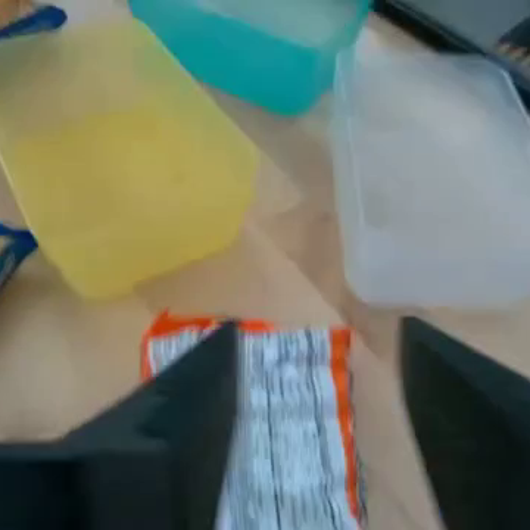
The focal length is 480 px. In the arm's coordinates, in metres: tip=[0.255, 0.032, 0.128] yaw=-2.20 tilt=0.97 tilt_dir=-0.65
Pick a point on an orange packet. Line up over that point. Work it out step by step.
Orange packet: pixel (273, 420)
Spot straight below the gripper: (285, 477)
Offset right in the image ≈ -0.007 m
Offset up in the image ≈ 0.026 m
Image right, in the arm's axes = (cos(yaw), sin(yaw)) = (cos(-2.20), sin(-2.20)) = (-0.589, -0.808)
Image up, in the arm's axes = (-sin(yaw), cos(yaw)) = (0.808, -0.589)
Move = offset right * image right + offset up * image up = -0.007 * (-0.589, -0.808) + 0.026 * (0.808, -0.589) = (0.025, -0.010) m
Goal = tip + move = (0.255, 0.032) + (0.025, -0.010) = (0.280, 0.022) m
Distance to move = sqrt(0.025^2 + (-0.010)^2) = 0.027 m
Already lined up (within 0.02 m)? 0.027 >= 0.02, so no
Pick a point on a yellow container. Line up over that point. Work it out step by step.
Yellow container: pixel (111, 147)
Spot straight below the gripper: (285, 477)
Offset right in the image ≈ -0.128 m
Offset up in the image ≈ 0.226 m
Image right, in the arm's axes = (cos(yaw), sin(yaw)) = (cos(-2.20), sin(-2.20)) = (-0.589, -0.808)
Image up, in the arm's axes = (-sin(yaw), cos(yaw)) = (0.808, -0.589)
Move = offset right * image right + offset up * image up = -0.128 * (-0.589, -0.808) + 0.226 * (0.808, -0.589) = (0.258, -0.030) m
Goal = tip + move = (0.255, 0.032) + (0.258, -0.030) = (0.513, 0.002) m
Distance to move = sqrt(0.258^2 + (-0.030)^2) = 0.260 m
Already lined up (within 0.02 m)? 0.260 >= 0.02, so no
